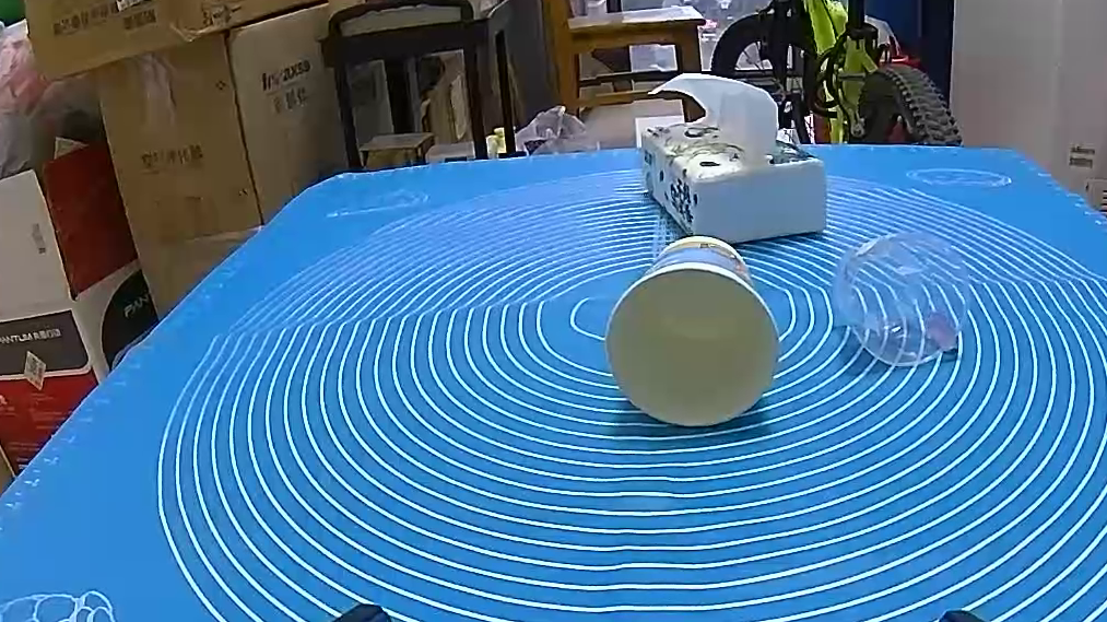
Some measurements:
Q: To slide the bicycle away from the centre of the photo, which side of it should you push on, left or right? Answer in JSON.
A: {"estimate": "left"}
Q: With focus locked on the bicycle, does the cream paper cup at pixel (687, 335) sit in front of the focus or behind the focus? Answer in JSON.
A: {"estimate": "in front of the focus"}
